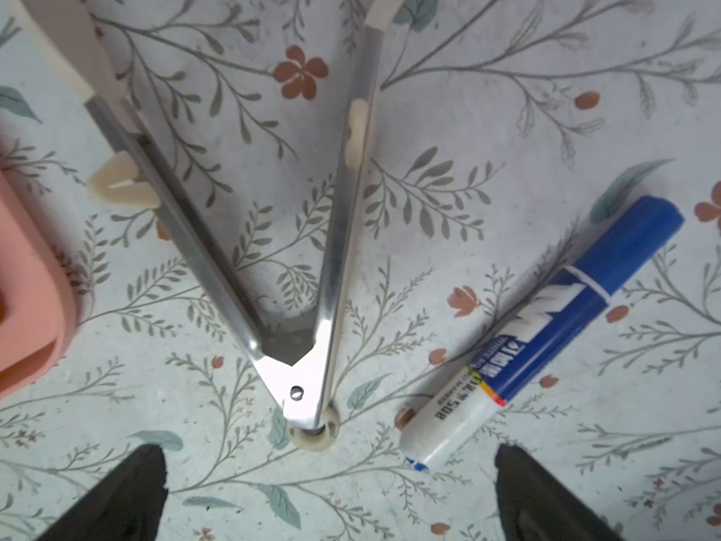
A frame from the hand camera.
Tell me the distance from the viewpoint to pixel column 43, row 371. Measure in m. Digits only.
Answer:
0.151
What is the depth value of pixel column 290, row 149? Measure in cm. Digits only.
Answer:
14.2
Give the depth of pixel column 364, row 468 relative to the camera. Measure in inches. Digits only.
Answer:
7.1
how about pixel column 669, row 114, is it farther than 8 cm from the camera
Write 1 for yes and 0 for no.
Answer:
1
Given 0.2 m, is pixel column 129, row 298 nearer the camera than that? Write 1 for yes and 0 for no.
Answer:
1
